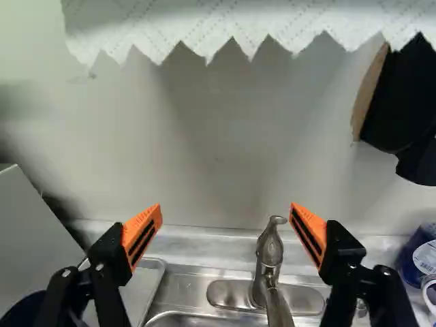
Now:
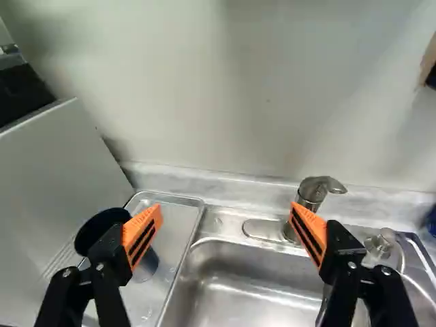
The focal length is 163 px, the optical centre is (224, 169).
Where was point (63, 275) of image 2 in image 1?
on the gripper
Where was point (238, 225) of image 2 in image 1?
[202, 290]
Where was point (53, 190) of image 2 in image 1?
out of view
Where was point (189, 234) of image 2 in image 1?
[142, 308]
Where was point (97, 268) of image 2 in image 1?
on the gripper
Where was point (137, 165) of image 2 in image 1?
[90, 224]
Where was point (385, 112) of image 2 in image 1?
[328, 165]
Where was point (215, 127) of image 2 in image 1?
[169, 183]
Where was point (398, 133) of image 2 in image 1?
[346, 183]
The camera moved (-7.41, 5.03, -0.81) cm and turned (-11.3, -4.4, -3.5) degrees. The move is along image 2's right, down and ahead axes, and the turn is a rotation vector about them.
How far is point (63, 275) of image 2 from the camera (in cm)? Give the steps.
Same point in image 1: it moves with the camera, so can't triangulate
Depth by eye ≈ 9.7 cm
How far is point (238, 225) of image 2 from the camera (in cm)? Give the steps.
Same point in image 1: (202, 290)
Lens distortion: small
Without the rotation = (202, 290) rotated by (11.3, 4.4, 3.5) degrees = (211, 244)
Disparity in x = 211 - 238 = -27 px
Pixels from centre = 211 - 224 = -13 px
Depth = (focal length · move right - pixels from centre · move ahead) / disparity = (163 · (-7.41) - (-13) · (-0.81)) / (-27) = (-1207.83 - 10.53) / (-27) = -1218.36 / (-27) = 45.1 cm
